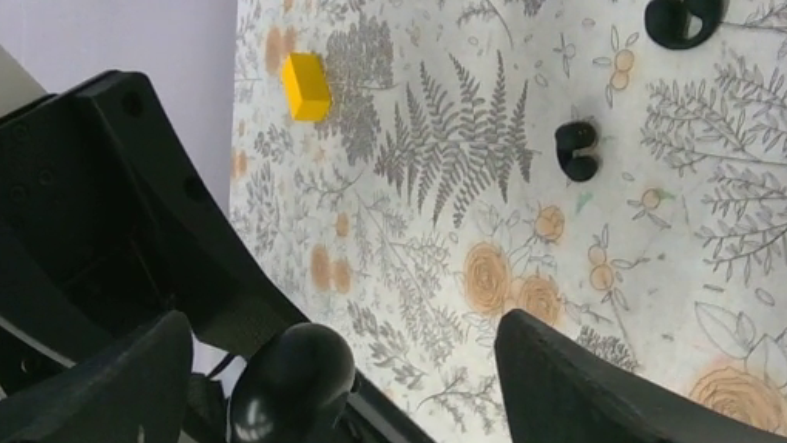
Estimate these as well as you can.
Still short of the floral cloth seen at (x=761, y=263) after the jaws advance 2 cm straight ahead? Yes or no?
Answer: yes
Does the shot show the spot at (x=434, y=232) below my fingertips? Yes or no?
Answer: no
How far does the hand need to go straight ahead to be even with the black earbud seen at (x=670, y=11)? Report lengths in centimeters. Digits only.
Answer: 13.8
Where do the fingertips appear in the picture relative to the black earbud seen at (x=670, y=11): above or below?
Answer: below
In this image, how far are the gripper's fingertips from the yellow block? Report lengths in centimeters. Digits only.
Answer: 40.5
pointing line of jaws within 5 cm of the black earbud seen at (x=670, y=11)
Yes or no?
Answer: no
